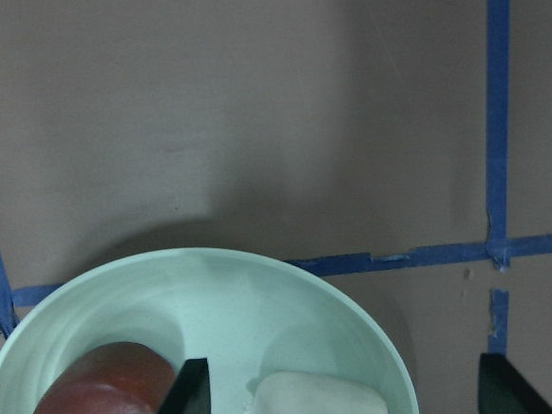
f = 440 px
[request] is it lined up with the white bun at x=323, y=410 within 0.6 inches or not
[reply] No.
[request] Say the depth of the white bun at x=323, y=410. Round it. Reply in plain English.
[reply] Estimated at 8 inches.
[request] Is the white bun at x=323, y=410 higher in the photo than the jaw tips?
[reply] No.
